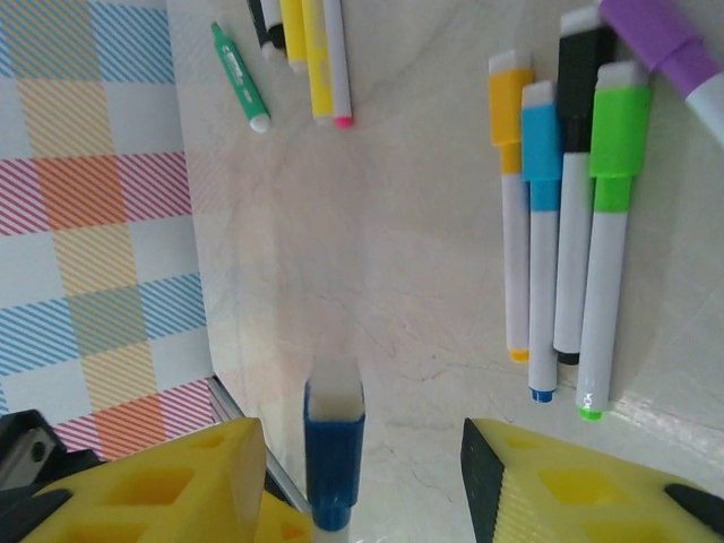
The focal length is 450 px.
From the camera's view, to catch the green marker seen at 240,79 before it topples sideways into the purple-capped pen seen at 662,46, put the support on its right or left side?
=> Right
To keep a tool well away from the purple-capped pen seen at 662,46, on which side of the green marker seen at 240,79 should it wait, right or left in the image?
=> Left
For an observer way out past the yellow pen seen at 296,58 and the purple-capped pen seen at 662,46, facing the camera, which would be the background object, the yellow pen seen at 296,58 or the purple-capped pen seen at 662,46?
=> The purple-capped pen
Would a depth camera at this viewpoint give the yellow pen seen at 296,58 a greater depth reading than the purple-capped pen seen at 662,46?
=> Yes
